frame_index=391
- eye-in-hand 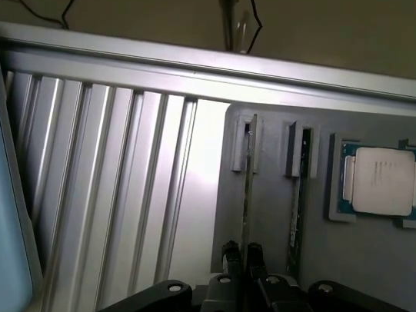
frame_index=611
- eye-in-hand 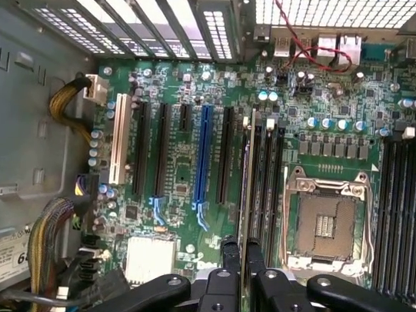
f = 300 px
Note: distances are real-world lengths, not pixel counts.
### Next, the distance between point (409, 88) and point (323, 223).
141 mm.

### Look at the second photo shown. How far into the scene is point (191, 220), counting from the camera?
285 mm.

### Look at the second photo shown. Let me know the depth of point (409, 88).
262 mm.

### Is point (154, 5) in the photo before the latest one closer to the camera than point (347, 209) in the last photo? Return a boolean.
False

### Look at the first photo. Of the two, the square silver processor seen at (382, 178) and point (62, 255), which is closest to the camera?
The square silver processor seen at (382, 178).

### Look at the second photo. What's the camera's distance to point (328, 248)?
263 mm.

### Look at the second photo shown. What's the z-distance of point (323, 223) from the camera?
265 mm.

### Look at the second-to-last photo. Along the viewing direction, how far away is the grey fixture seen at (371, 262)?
195 mm.

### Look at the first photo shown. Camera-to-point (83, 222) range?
221 mm.

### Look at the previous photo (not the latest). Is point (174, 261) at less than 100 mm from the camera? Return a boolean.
False

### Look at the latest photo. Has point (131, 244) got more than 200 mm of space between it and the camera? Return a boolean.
True

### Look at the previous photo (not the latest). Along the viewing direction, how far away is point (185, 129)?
223 mm.

